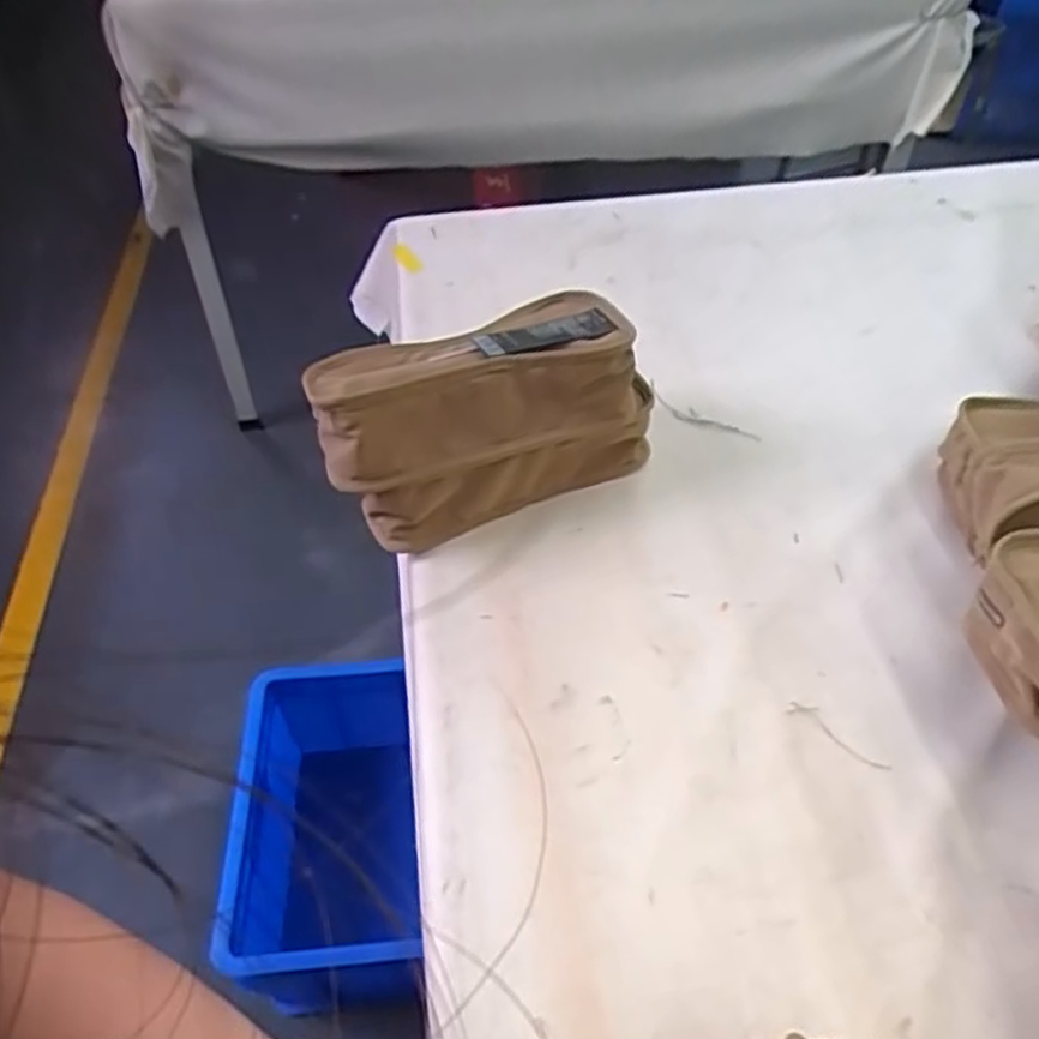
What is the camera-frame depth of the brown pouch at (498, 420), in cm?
53.5
